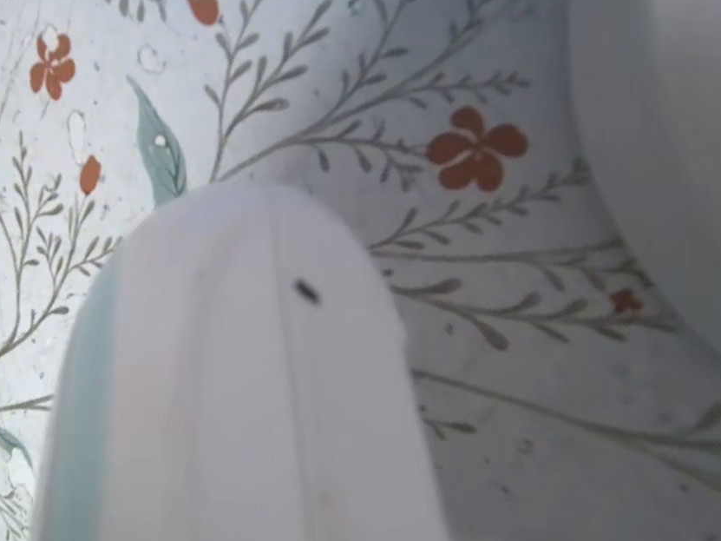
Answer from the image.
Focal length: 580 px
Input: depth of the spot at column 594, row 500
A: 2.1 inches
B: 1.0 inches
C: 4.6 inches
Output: C
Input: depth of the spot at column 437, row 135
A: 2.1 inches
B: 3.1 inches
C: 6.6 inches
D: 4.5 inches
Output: D
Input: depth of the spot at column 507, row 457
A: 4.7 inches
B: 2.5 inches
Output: A
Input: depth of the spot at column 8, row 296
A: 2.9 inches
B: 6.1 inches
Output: B
